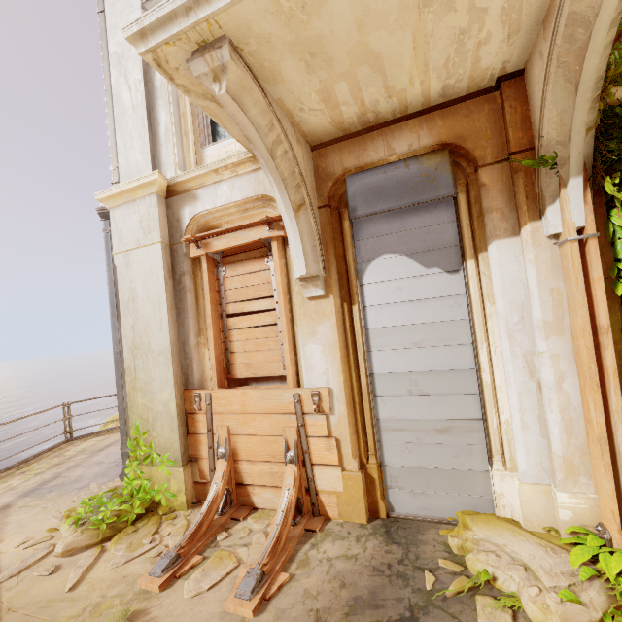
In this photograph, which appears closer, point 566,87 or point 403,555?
point 566,87

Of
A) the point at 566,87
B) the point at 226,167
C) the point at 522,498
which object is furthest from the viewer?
the point at 226,167

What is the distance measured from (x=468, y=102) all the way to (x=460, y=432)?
140 inches

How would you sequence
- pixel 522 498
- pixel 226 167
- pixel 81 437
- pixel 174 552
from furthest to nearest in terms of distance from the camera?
pixel 81 437 > pixel 226 167 > pixel 174 552 > pixel 522 498

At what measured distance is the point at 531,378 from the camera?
307cm

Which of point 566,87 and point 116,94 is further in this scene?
point 116,94

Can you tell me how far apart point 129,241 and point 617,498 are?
20.9ft

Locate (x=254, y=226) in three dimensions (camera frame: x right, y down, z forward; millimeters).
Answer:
(-776, -1148, 4246)

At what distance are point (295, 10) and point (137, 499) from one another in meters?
5.81

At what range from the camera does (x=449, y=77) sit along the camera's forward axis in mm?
2973

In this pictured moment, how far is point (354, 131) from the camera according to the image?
12.0 ft

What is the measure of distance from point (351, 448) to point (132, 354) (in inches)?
137

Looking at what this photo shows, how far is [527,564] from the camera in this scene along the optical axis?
2.63 m

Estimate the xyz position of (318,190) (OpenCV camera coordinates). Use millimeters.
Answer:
(91, -1509, 3879)

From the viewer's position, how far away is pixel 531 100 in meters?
2.91

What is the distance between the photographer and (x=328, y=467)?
12.4 ft

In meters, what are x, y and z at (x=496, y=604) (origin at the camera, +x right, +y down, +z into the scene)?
(1.44, 2.27, 2.41)

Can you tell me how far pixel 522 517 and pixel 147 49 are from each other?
5.25 metres

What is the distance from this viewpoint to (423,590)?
8.80 ft

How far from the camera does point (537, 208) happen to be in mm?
2955

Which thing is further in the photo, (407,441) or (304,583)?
(407,441)

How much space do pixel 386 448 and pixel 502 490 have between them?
123 centimetres

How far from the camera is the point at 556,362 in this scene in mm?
2902
